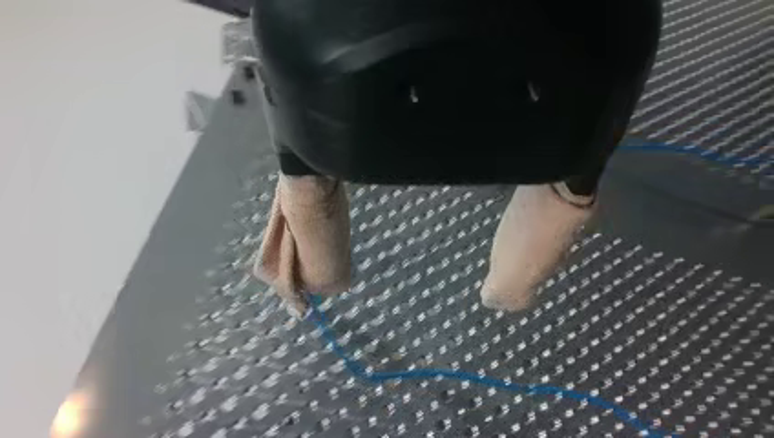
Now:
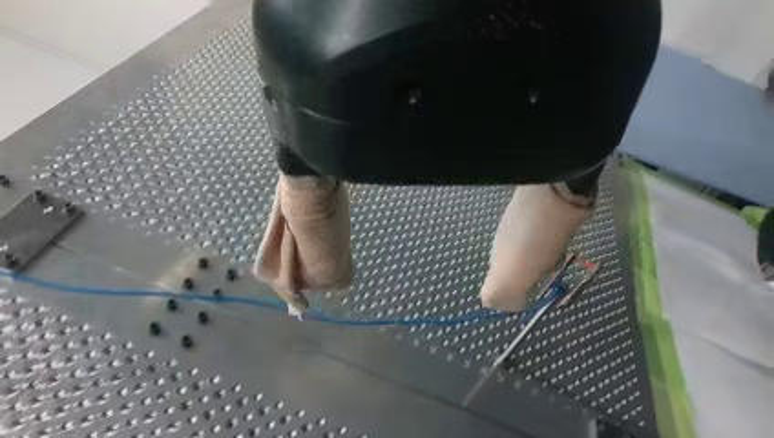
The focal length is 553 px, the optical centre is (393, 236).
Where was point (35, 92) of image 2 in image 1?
out of view
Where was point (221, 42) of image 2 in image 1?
out of view
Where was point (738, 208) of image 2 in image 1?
out of view
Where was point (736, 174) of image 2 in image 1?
out of view
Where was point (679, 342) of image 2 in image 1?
out of view
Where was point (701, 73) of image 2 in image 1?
out of view
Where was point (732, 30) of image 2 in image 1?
out of view
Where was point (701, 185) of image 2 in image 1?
out of view
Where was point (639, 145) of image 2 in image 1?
out of view
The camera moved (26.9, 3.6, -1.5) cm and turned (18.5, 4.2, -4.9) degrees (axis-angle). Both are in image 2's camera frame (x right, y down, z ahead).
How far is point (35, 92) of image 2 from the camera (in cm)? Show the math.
Match in image 1: out of view, so can't triangulate
Estimated depth ≈ 166.1 cm
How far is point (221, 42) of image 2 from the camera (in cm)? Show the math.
Match in image 1: out of view, so can't triangulate
Estimated depth ≈ 88.4 cm
